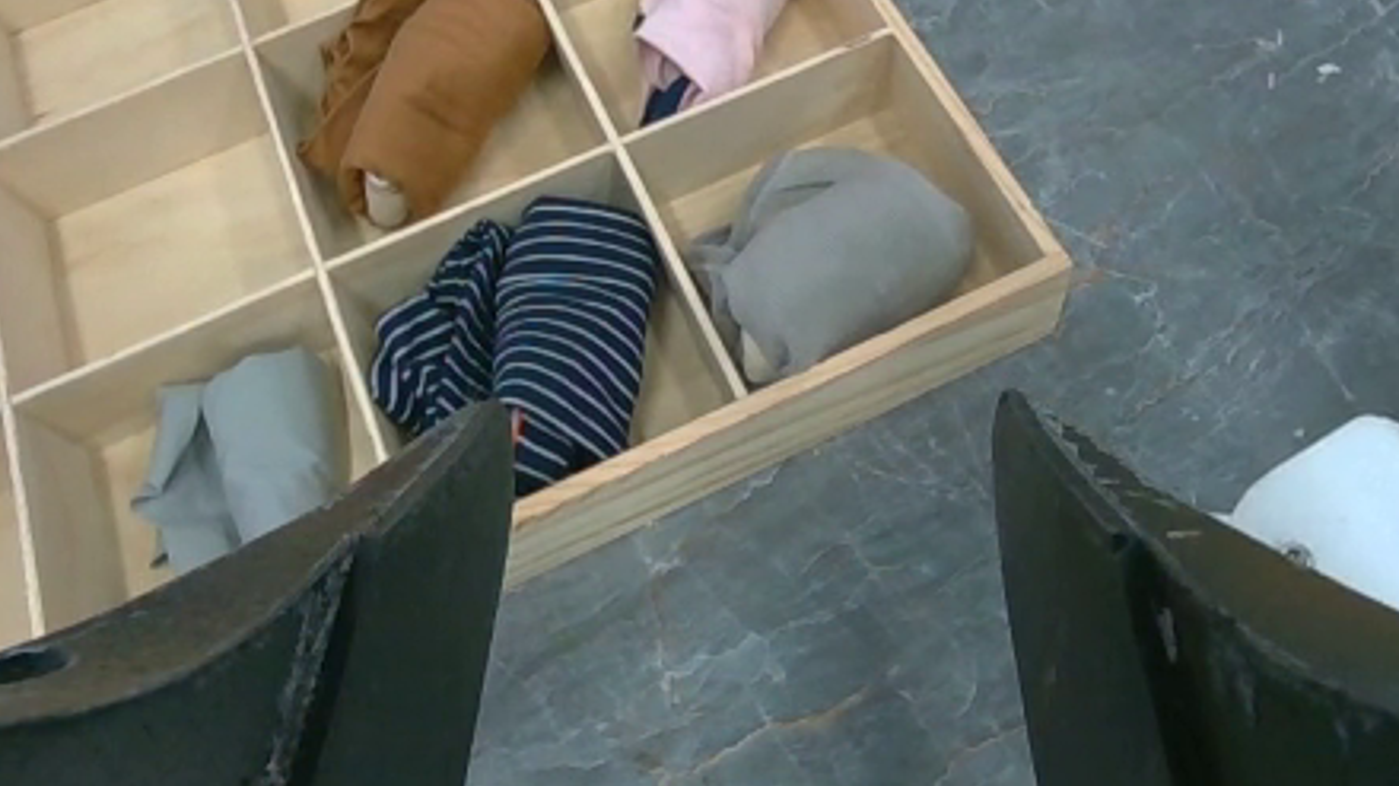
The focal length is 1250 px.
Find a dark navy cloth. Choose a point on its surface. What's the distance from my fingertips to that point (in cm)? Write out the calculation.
Where the fingertips would meet: pixel (751, 431), depth ≈ 14.9 cm
Dark navy cloth: pixel (580, 278), depth ≈ 41.0 cm
Forward = object depth − fingertip depth = 41.0 − 14.9 = 26.1 cm
Right of the fingertips ≈ -5.9 cm
Down from the fingertips ≈ -1.8 cm
Straight-line distance = √(forward² + right² + down²) = √(26.1² + (-5.9)² + (-1.8)²) = 26.8 cm
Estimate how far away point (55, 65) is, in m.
0.529
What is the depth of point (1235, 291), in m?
0.442
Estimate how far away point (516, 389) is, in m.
0.375
